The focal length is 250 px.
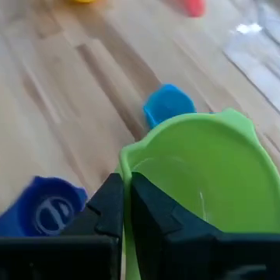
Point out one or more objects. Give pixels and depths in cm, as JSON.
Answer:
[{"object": "green measuring cup", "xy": [202, 175], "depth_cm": 14.7}]

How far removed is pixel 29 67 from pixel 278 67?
1.368 ft

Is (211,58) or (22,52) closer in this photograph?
(22,52)

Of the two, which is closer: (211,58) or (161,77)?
(161,77)

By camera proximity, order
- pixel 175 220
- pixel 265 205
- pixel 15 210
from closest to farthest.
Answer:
pixel 175 220, pixel 265 205, pixel 15 210

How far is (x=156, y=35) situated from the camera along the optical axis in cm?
44.8

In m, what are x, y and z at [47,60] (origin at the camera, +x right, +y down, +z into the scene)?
(-0.150, -0.128, 0.390)

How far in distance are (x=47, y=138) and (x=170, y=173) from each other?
0.249 metres

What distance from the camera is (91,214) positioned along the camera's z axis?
0.219ft

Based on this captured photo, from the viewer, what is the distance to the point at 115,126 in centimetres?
36.9

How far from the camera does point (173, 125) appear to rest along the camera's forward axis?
126mm

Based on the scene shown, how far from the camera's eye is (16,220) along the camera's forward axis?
0.255m

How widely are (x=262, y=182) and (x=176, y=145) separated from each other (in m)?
0.046

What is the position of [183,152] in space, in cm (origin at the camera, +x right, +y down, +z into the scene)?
(2.3, 0.7, 14.2)

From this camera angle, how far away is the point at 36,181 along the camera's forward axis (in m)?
0.275

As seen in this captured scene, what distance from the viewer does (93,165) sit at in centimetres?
34.2

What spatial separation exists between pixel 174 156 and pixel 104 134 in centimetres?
23.1

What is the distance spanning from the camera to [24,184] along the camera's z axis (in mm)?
314
